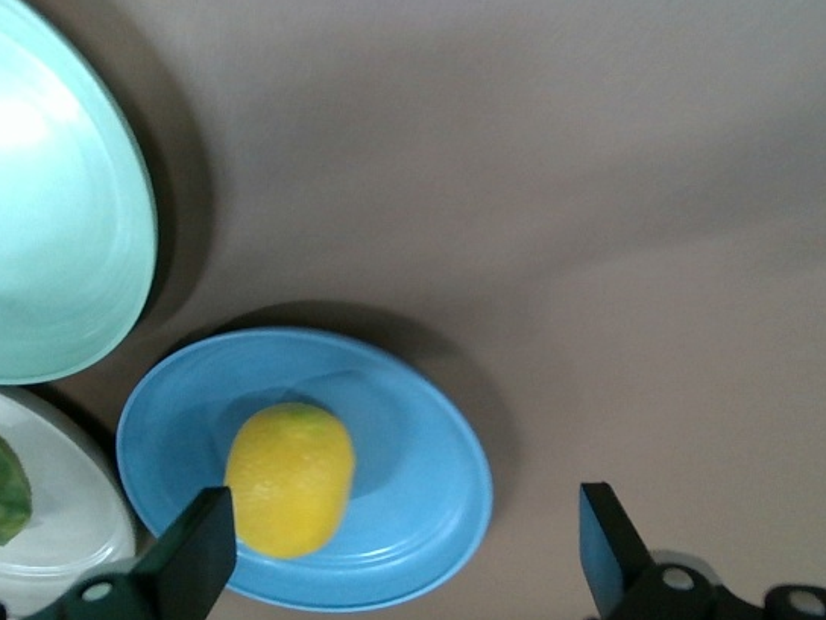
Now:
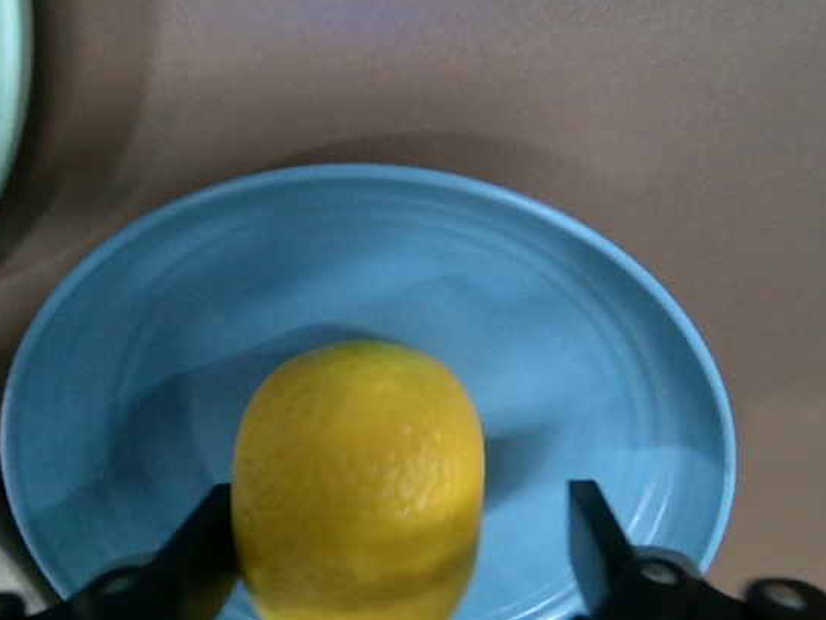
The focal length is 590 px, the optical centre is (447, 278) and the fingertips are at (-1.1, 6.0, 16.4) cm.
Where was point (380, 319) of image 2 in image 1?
[315, 389]
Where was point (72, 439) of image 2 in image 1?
[150, 429]
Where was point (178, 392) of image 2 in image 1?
[207, 411]
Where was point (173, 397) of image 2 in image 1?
[204, 413]
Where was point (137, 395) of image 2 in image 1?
[185, 409]
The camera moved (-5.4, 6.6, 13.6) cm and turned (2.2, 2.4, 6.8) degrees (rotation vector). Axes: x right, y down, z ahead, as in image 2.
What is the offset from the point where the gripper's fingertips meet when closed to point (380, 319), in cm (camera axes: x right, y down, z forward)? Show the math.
In image 1: (315, 389)
Lens distortion: small
With the camera's turn undone = (315, 389) rotated by (-2.2, -2.4, -6.8) degrees = (303, 430)
Disparity in y = 430 − 319 = 111 px
Pixels from centre = 430 − 278 = 152 px
Depth = (focal length × move down − pixels from centre × move ahead) ÷ disparity = (590 × 6.6 − 152 × 13.6) ÷ 111 = (3894 − 2067.2) ÷ 111 = 1826.8 ÷ 111 = 16.5 cm
Right of the camera = (x − centre x) × depth ÷ focal length = (380 − 447) × 16.5 ÷ 590 = -1.9 cm
Down from the camera = (y − centre y) × depth ÷ focal length = (319 − 278) × 16.5 ÷ 590 = 1.1 cm
From the fingertips = (right, down, depth) − fingertips = (-1.9, 1.1, 16.5) − (-1.1, 6.0, 16.4) = (-0.8, -4.9, 0.1) cm
If I closed now, would that point be between the fingertips? no
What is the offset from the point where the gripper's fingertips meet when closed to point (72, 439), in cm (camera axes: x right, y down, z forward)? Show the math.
In image 1: (150, 429)
Lens distortion: small
With the camera's turn undone = (150, 429) rotated by (-2.2, -2.4, -6.8) degrees = (137, 494)
Disparity in x = 137 − 72 = 65 px
Pixels from centre = 137 − 447 = -310 px
Depth = (focal length × move right − pixels from centre × move ahead) ÷ disparity = (590 × (-5.4) − (-310) × 13.6) ÷ 65 = (-3186 − (-4216)) ÷ 65 = 1030 ÷ 65 = 15.8 cm
Right of the camera ≈ -10.2 cm
Down from the camera ≈ 4.4 cm
From the fingertips = (right, down, depth) − fingertips = (-10.2, 4.4, 15.8) − (-1.1, 6.0, 16.4) = (-9.1, -1.6, -0.6) cm
If I closed now, would that point be between the fingertips? no
